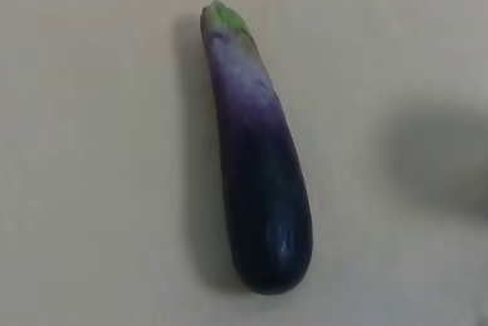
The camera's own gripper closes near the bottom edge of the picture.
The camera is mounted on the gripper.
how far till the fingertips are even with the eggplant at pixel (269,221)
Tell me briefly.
223 mm in the pointing direction.
